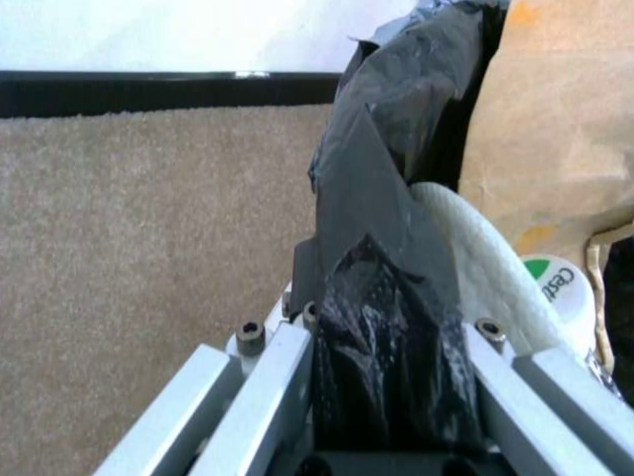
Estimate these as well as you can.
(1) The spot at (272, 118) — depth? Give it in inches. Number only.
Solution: 21.9
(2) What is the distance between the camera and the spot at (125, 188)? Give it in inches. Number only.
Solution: 16.7
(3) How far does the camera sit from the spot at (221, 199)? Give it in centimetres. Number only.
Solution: 47.3
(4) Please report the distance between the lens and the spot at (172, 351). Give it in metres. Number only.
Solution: 0.384
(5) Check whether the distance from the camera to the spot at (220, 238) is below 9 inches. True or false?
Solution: false
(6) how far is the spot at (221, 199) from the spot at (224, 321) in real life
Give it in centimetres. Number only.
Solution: 13.5
